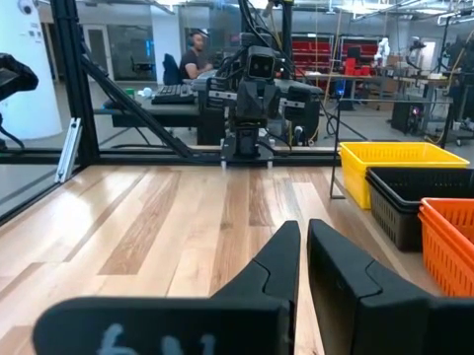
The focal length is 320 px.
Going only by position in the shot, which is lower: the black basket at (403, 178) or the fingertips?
In the shot, the fingertips appear lower than the black basket at (403, 178).
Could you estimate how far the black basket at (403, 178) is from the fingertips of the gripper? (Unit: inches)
15.0 in, roughly.
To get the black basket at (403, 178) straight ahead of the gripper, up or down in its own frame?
Go down.
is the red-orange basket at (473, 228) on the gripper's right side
yep
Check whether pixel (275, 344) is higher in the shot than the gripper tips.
Nope.
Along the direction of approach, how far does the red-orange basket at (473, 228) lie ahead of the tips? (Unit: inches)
Estimated 8.8 in.
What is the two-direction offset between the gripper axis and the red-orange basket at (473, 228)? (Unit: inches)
Go 8.6 in right and 4.9 in down.
